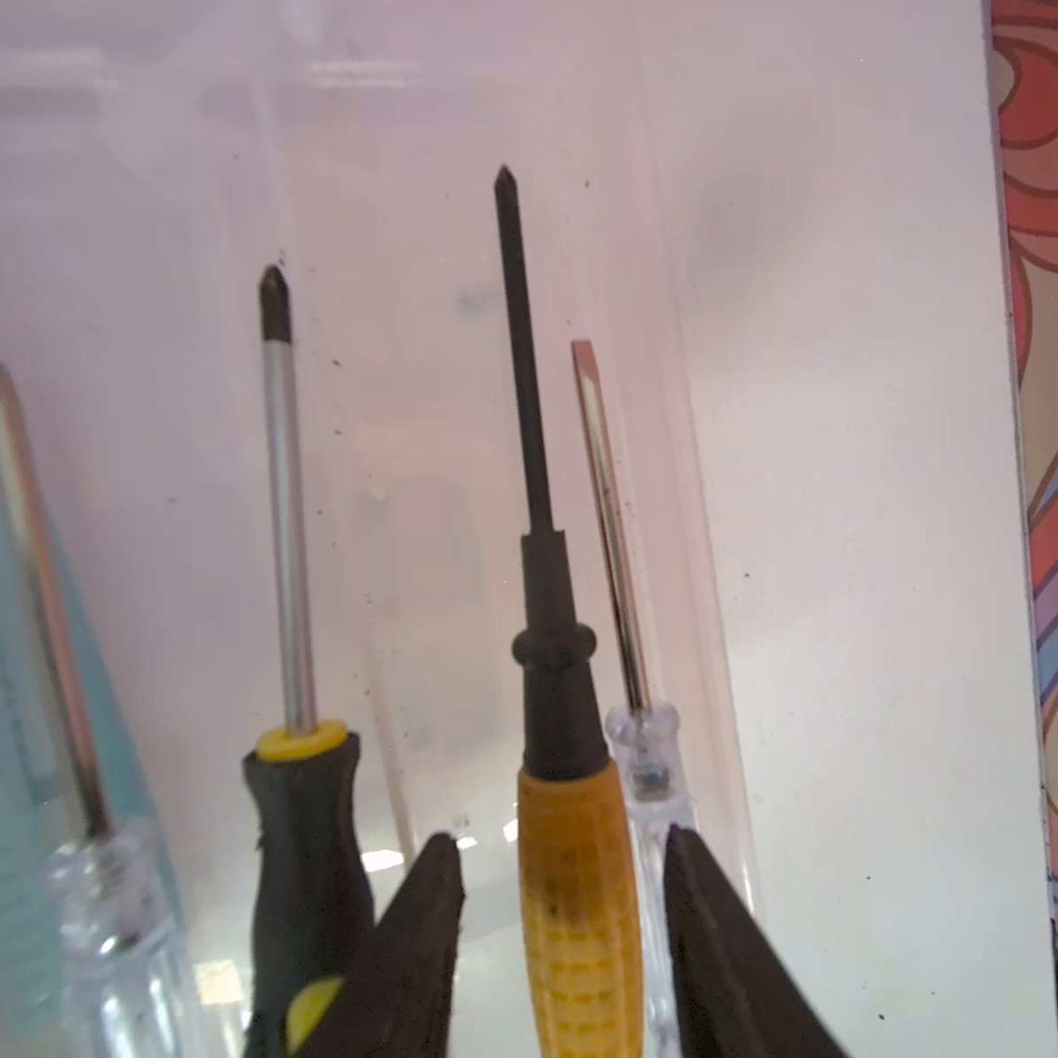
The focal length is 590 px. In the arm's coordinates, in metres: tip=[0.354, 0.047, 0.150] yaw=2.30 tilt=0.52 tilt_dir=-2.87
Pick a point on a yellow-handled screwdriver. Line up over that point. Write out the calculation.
Yellow-handled screwdriver: pixel (590, 916)
Where the gripper would land: (536, 838)
Offset right in the picture ≈ 0.009 m
Offset up in the picture ≈ -0.012 m
Picture right, in the arm's axes = (cos(yaw), sin(yaw)) = (cos(2.30), sin(2.30)) = (-0.666, 0.746)
Picture up, in the arm's axes = (-sin(yaw), cos(yaw)) = (-0.746, -0.666)
Move = offset right × picture right + offset up × picture up = 0.009 × (-0.666, 0.746) + (-0.012) × (-0.746, -0.666) = (0.003, 0.015) m
New position = tip + move = (0.354, 0.047) + (0.003, 0.015) = (0.357, 0.062) m
Distance to move = √(0.003² + 0.015²) = 0.015 m
Lined up before the move (within 0.02 m)? 0.015 < 0.02, so yes
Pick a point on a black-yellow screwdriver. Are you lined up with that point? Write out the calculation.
Black-yellow screwdriver: pixel (314, 912)
Where the gripper would land: (536, 838)
Offset right in the picture ≈ -0.035 m
Offset up in the picture ≈ -0.008 m
Picture right, in the arm's axes = (cos(yaw), sin(yaw)) = (cos(2.30), sin(2.30)) = (-0.666, 0.746)
Picture up, in the arm's axes = (-sin(yaw), cos(yaw)) = (-0.746, -0.666)
Move = offset right × picture right + offset up × picture up = -0.035 × (-0.666, 0.746) + (-0.008) × (-0.746, -0.666) = (0.029, -0.021) m
New position = tip + move = (0.354, 0.047) + (0.029, -0.021) = (0.383, 0.026) m
Distance to move = √(0.029² + (-0.021)²) = 0.036 m
Lined up (within 0.02 m)? 0.036 ≥ 0.02, so no
